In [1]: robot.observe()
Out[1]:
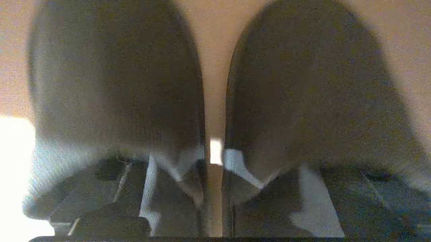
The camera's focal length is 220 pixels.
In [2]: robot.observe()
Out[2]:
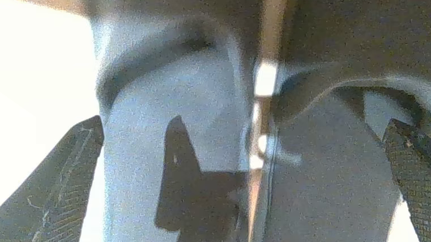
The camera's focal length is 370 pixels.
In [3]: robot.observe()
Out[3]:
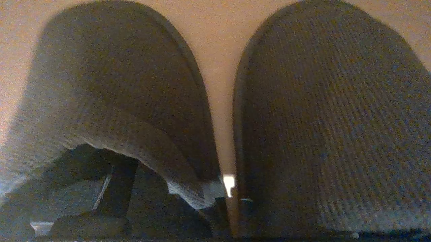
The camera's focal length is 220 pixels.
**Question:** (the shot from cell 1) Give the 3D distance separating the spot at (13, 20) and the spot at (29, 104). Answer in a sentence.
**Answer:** As the crow flies, the spot at (13, 20) to the spot at (29, 104) is 5.0 centimeters.

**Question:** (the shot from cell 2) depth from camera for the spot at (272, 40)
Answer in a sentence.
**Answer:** From the lens, the spot at (272, 40) is about 22.0 centimeters away.

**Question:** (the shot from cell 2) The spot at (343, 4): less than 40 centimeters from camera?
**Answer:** yes

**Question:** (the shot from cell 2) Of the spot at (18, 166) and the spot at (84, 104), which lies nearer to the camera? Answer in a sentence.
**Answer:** The nearer to the camera, of the spot at (18, 166) and the spot at (84, 104), is the spot at (84, 104).

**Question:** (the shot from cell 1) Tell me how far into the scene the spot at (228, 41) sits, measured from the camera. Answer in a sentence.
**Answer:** The camera sees the spot at (228, 41) at a depth of 13.2 centimeters.

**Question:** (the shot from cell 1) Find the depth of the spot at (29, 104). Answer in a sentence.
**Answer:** Along the camera's viewing axis, the spot at (29, 104) is 12.4 centimeters out.

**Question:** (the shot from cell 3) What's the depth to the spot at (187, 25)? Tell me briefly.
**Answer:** The depth of the spot at (187, 25) is 13.3 centimeters.

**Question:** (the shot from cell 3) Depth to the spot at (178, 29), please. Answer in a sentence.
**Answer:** The estimated depth of the spot at (178, 29) from the camera is 13.3 centimeters.

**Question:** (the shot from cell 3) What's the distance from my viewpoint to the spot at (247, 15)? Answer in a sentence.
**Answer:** The range from the camera to the spot at (247, 15) is 13.3 centimeters.

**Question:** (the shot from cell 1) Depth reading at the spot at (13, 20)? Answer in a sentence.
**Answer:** The distance between the lens and the spot at (13, 20) is 12.4 centimeters.

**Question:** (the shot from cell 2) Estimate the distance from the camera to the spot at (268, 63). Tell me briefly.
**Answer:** The depth of the spot at (268, 63) is 22.0 centimeters.

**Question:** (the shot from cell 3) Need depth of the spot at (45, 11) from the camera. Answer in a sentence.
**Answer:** The spot at (45, 11) appears at a camera distance of 13.1 centimeters.

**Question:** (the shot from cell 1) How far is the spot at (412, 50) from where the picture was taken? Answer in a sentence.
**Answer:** The spot at (412, 50) has a depth from the camera of 13.4 centimeters.

